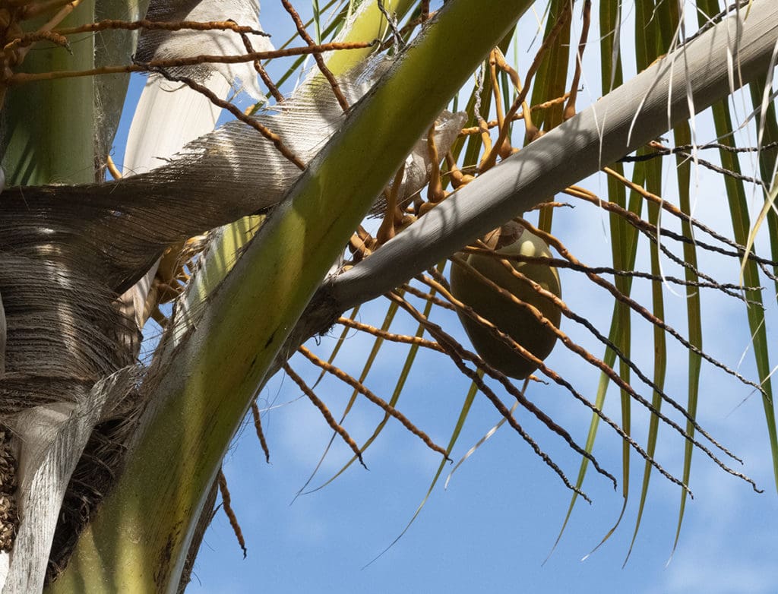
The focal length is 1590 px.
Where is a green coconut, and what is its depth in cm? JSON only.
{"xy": [504, 304], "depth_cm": 219.4}
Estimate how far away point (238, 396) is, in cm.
174.8
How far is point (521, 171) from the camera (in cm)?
175.2
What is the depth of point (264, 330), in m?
1.743
